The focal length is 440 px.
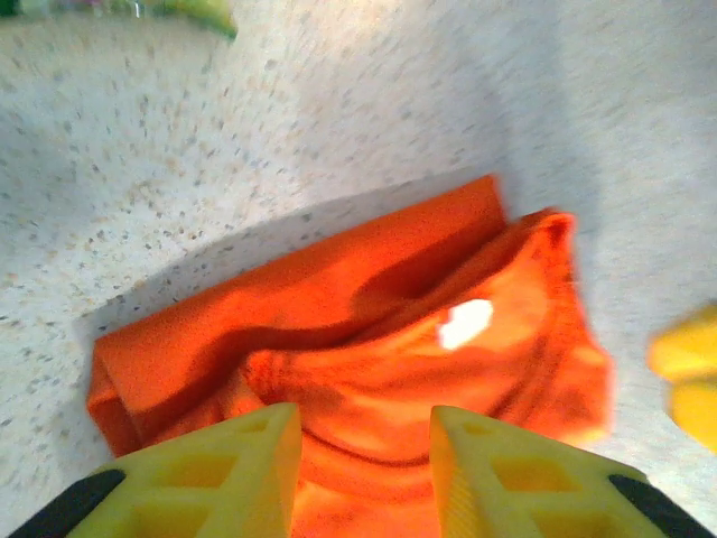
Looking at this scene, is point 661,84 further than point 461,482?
Yes

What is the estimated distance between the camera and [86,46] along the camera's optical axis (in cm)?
16.1

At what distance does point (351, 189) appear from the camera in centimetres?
20.7

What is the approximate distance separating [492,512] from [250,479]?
0.109ft

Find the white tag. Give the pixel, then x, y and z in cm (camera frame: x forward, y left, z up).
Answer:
(465, 323), at (18.0, -4.4, -2.3)

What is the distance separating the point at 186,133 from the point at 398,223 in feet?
0.315

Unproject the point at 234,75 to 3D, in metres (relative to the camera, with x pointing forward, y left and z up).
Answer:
(0.185, 0.053, 0.082)

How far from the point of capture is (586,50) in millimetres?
288

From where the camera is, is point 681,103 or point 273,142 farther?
point 681,103

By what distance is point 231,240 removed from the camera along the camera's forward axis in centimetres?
18.2

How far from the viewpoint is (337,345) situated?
17.1cm

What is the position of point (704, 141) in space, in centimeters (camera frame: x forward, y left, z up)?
(34.7, -27.8, 10.2)

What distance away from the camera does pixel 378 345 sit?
0.541ft

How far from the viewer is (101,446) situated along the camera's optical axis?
15.8 centimetres

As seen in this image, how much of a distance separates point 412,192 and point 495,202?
45 mm

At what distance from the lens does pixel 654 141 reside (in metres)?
0.317

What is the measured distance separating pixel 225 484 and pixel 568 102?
299 mm

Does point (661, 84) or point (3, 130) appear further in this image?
point (661, 84)
